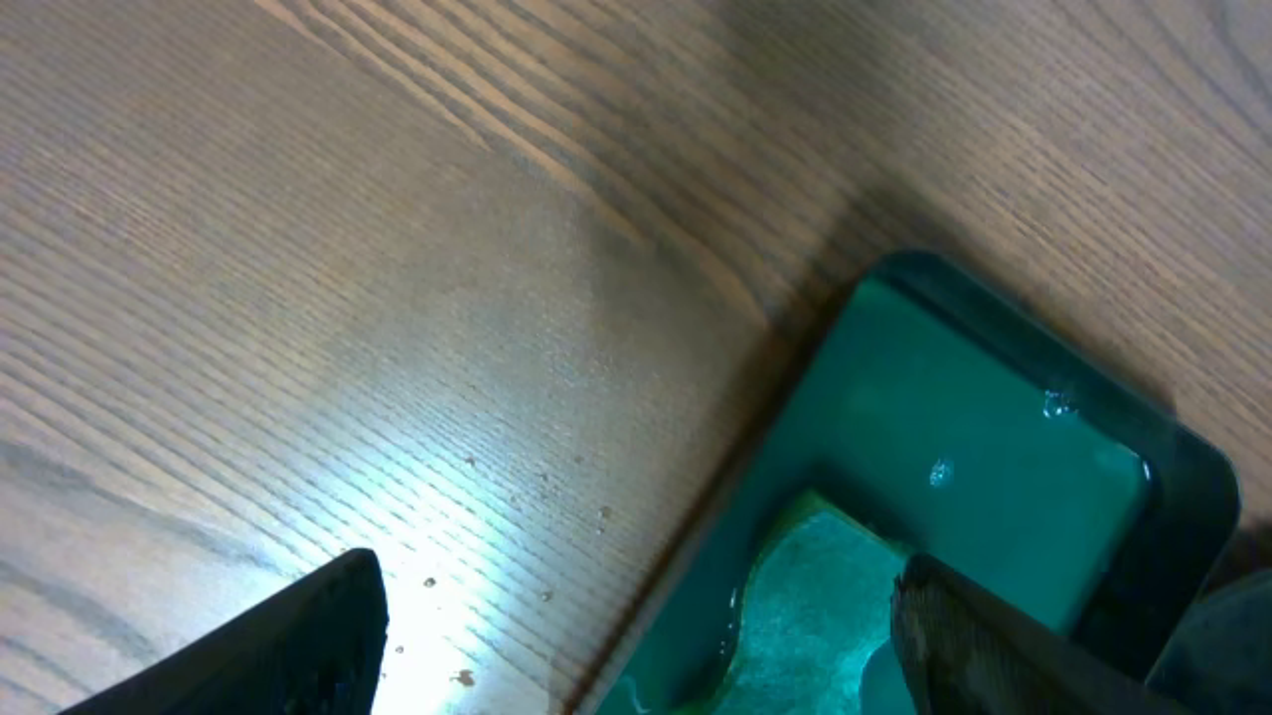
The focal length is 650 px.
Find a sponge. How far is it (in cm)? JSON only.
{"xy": [827, 567], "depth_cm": 24.9}
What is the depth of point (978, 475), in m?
0.286
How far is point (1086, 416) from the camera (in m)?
0.285
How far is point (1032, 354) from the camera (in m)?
0.269
